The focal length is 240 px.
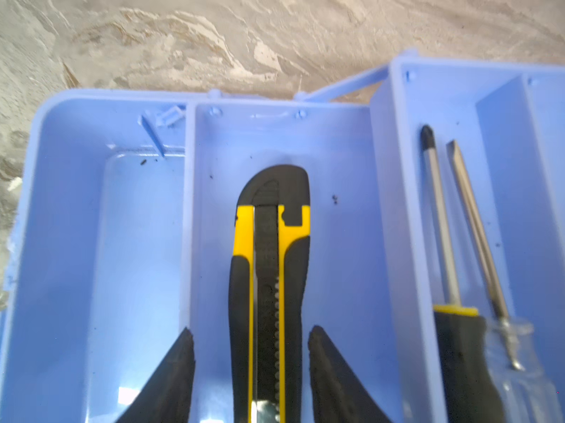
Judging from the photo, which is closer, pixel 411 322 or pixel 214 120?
pixel 411 322

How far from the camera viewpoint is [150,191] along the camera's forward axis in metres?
0.189

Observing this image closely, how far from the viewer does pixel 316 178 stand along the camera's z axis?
0.476ft

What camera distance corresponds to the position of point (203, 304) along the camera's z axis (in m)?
0.118

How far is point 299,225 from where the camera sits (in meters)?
0.122

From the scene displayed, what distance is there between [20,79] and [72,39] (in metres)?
0.059

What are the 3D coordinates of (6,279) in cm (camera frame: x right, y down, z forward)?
(-14.5, 3.4, 10.4)

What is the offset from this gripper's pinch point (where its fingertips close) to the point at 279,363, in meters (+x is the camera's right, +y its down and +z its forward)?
(0.014, 0.017, 0.018)

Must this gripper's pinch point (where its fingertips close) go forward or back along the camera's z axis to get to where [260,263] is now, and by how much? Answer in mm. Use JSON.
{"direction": "forward", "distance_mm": 20}

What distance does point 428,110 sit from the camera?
0.126 m

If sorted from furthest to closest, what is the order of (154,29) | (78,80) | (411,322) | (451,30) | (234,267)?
(451,30), (154,29), (78,80), (234,267), (411,322)

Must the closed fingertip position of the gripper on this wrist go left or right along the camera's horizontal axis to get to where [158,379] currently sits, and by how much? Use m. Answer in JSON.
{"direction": "left", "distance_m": 0.020}

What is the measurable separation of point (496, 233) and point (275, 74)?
8.10 inches

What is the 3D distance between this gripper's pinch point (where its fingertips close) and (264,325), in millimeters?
20

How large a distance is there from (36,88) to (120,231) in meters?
0.153

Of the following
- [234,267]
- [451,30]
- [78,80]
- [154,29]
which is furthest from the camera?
[451,30]

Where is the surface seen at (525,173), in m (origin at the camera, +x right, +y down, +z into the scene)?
(0.100, -0.015, 0.116)

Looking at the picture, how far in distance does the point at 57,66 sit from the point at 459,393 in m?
0.342

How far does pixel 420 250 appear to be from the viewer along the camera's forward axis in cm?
8.9

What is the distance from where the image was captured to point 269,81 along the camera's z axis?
0.234 m

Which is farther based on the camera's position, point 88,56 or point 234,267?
point 88,56

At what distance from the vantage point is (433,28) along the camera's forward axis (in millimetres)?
287

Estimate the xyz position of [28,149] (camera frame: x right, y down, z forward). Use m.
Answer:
(-0.145, -0.033, 0.114)

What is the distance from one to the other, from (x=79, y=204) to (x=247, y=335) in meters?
0.149

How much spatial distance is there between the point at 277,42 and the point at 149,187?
18.9 cm

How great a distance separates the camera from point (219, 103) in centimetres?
11.6

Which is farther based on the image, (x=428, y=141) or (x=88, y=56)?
(x=88, y=56)
